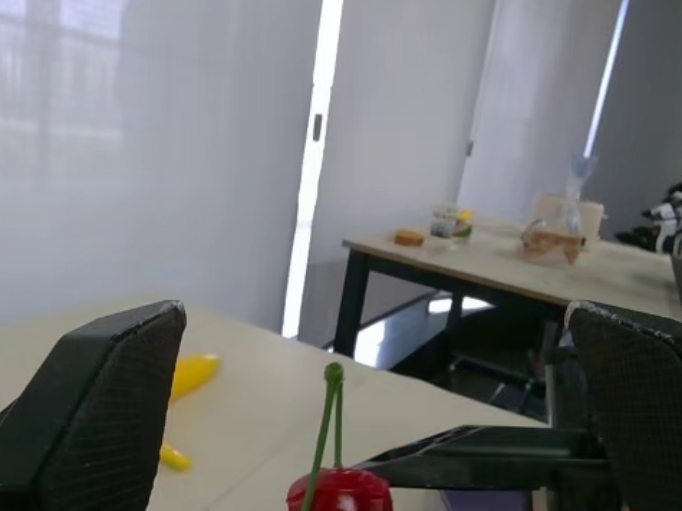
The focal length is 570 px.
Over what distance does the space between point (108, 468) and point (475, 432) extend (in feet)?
0.343

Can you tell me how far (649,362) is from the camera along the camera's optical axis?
7.8cm

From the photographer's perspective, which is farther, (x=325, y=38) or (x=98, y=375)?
(x=325, y=38)

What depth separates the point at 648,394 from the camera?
0.257ft

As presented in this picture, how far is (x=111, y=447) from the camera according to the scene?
6.9 cm

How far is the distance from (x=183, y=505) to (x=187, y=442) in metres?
0.081

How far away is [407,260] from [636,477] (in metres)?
1.287

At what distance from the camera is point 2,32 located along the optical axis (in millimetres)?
694

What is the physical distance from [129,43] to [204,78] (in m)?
0.168

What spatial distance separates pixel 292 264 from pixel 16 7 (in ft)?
2.655

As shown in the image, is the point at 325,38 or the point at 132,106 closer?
the point at 132,106

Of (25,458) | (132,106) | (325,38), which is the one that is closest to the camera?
(25,458)

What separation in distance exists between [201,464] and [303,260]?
0.960 meters

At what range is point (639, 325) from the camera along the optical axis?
0.266 ft

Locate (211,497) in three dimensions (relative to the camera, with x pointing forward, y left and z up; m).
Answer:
(0.414, 0.097, -0.181)

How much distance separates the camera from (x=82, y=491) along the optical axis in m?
0.063

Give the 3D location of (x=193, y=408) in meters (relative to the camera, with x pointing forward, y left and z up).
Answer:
(0.533, 0.141, -0.146)

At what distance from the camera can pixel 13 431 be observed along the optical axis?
0.060 metres

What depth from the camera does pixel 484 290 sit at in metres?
1.301

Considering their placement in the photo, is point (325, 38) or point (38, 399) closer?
point (38, 399)

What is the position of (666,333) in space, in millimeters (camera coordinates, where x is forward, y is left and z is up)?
(77, -44, -11)

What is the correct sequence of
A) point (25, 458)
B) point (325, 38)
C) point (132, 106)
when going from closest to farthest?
1. point (25, 458)
2. point (132, 106)
3. point (325, 38)

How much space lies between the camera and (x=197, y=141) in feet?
3.354
